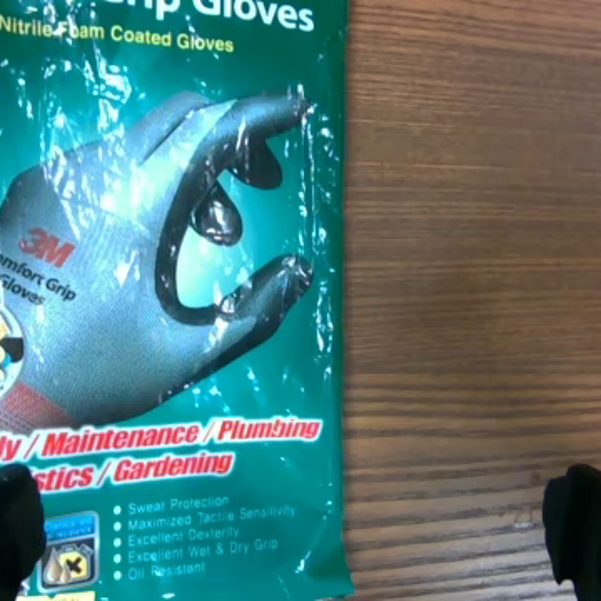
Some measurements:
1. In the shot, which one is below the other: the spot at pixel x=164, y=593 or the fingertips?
the spot at pixel x=164, y=593
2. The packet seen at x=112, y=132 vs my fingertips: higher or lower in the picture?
higher
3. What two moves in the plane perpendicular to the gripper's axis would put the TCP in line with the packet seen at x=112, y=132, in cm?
left by 5.3 cm / up by 4.8 cm
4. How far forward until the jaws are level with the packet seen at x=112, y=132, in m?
0.087 m
